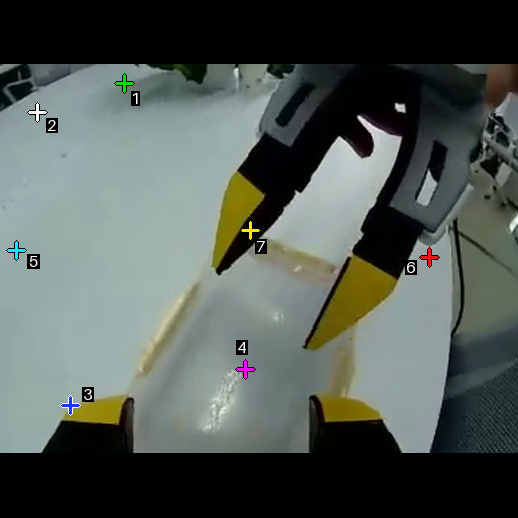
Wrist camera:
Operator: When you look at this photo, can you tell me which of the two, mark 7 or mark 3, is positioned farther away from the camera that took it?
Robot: mark 3
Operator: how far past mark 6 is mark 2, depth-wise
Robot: 157 mm
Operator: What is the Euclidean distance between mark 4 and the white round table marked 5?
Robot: 295 mm
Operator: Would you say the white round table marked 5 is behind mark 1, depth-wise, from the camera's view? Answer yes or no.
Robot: no
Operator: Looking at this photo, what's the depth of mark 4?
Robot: 215 mm
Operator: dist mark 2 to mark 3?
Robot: 725 mm
